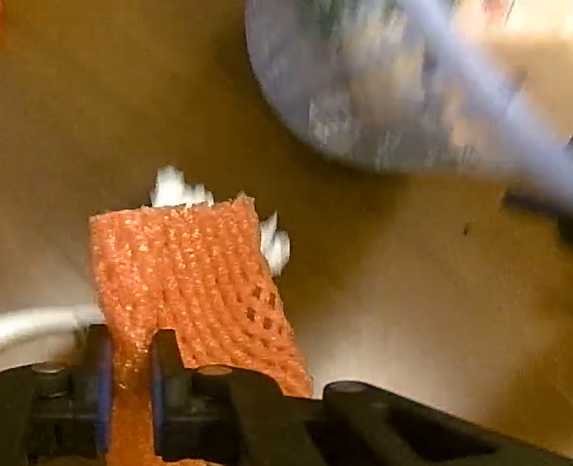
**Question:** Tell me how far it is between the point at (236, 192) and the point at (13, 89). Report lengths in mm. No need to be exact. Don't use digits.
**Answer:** one hundred twenty-nine millimetres

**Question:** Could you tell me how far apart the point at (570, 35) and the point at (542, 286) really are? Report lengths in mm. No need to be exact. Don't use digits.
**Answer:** two hundred forty-five millimetres

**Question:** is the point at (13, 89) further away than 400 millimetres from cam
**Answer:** no

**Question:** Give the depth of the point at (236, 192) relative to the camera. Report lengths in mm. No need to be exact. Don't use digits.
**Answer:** three hundred twenty-one millimetres

